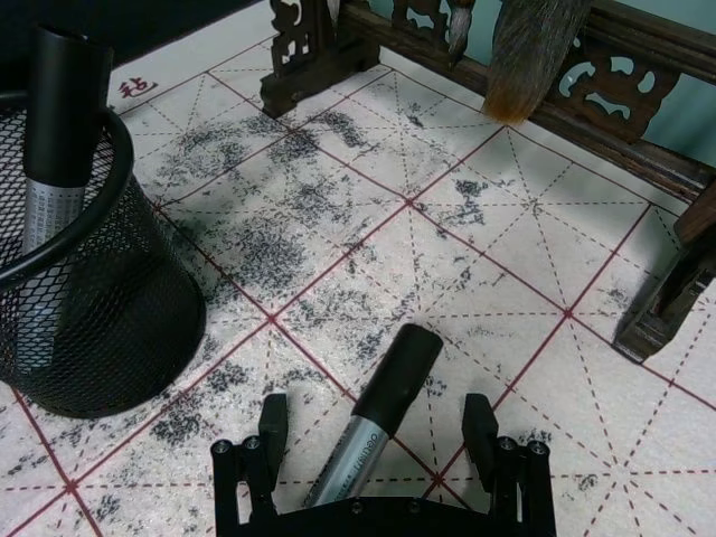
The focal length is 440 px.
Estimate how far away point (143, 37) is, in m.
0.355
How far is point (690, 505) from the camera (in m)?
0.162
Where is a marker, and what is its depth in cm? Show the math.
Pixel: (396, 383)
Edge pixels: (353, 410), (394, 434)
Apparent size = sqrt((394 - 353)^2 + (434 - 410)^2) = 48 px
Actual size ≈ 1.8 cm
Distance from the camera = focal length * actual size / apparent size = 440 * 1.8 / 48 = 16.5 cm
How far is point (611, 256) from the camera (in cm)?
22.7
